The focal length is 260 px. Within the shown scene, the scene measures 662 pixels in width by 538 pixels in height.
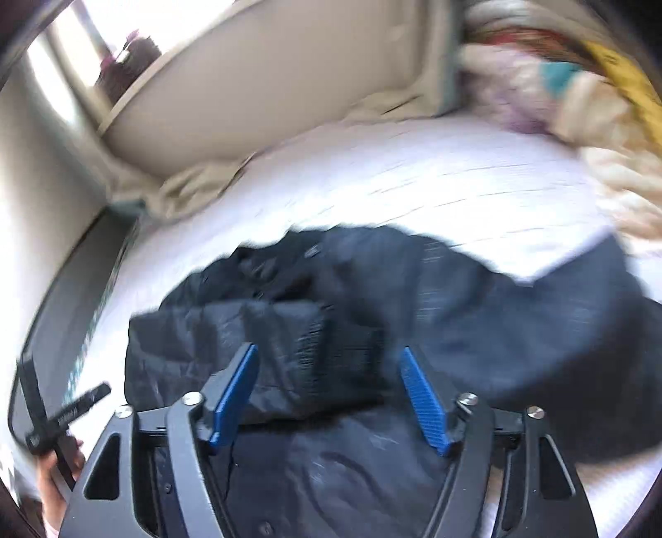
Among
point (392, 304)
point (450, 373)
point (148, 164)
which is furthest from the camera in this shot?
point (148, 164)

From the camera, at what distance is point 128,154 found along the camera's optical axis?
0.677 m

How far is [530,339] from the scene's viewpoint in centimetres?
11.8

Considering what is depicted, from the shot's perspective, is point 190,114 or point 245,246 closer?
point 245,246

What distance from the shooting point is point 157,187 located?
75.4cm

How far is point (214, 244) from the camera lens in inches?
19.94

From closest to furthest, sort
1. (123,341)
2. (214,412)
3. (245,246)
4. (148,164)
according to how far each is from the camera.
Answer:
(214,412) → (245,246) → (123,341) → (148,164)

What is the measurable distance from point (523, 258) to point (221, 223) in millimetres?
578

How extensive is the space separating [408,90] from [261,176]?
49.5 centimetres

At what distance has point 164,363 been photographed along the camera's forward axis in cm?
30.3

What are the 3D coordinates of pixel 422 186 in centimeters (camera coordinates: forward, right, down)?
(34.7, 14.2, -14.4)

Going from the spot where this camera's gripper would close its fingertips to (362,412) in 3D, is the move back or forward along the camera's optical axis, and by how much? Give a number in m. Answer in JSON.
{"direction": "forward", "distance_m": 0.051}

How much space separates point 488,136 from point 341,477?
0.565 m

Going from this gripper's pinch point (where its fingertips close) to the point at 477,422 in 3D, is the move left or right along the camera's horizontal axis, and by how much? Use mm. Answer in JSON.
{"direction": "right", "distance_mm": 44}

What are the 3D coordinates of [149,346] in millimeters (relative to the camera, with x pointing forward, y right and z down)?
(309, -267, 97)

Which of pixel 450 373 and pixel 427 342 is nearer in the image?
pixel 450 373

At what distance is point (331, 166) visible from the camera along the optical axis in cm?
50.4

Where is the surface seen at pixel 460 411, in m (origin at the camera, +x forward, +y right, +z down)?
(0.066, 0.042, 0.041)

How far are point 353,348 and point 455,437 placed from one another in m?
0.147

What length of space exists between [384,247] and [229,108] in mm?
749

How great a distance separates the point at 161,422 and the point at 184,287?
1.244ft

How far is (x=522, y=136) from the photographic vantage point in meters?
0.324

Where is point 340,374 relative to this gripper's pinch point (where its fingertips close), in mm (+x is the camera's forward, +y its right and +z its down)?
(65, 9, 37)

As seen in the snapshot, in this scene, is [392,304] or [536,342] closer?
[536,342]

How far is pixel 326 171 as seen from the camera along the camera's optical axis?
49.5 cm

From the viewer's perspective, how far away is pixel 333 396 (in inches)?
7.38

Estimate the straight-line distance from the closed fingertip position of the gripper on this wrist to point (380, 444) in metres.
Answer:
0.095
